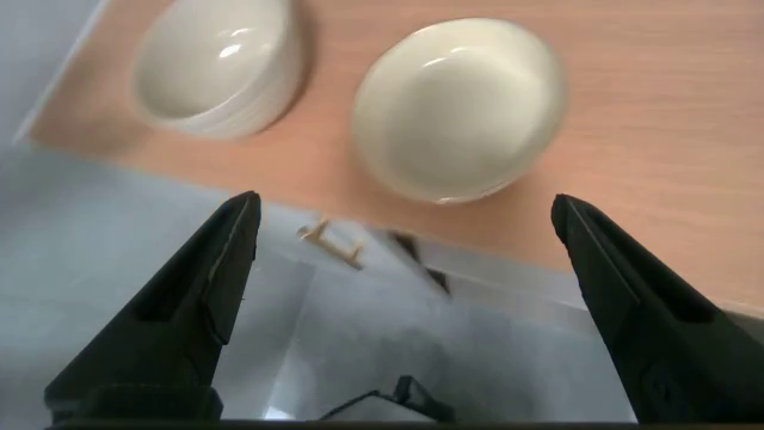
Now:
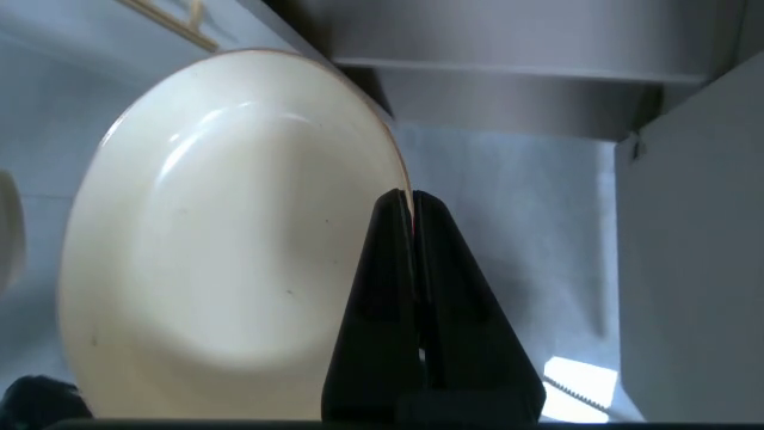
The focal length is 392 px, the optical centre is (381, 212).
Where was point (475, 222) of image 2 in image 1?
[514, 400]
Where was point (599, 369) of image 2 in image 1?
out of view
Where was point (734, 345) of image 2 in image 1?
out of view
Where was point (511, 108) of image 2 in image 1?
[555, 307]
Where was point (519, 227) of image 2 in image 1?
[555, 413]
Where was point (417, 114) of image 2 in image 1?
[474, 297]
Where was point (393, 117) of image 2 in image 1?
[453, 295]
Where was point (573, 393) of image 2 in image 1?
out of view
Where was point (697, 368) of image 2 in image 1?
out of view
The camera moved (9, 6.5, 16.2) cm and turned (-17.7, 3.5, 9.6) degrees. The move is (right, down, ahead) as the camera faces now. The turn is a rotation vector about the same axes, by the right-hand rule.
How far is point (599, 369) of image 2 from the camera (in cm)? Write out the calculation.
In image 1: out of view, so can't triangulate
Estimated depth ≈ 75.8 cm
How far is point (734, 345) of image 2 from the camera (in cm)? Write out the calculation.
In image 1: out of view, so can't triangulate
Estimated depth ≈ 29.1 cm
